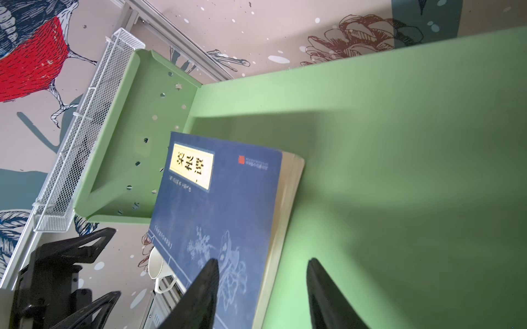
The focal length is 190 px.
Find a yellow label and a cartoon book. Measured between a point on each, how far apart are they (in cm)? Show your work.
Yellow label: at (191, 161), depth ~ 19.5 cm
Cartoon book: at (229, 184), depth ~ 15.2 cm
Gap in the image plane ~ 5.1 cm
Depth gap = 19.5 - 15.2 = 4.3 cm
Distance = sqrt(gap in the image plane**2 + depth gap**2) = sqrt(5.1**2 + 4.3**2) = 6.7 cm
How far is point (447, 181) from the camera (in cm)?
8.7
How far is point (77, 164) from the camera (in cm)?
45.5
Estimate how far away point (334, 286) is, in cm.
7.3
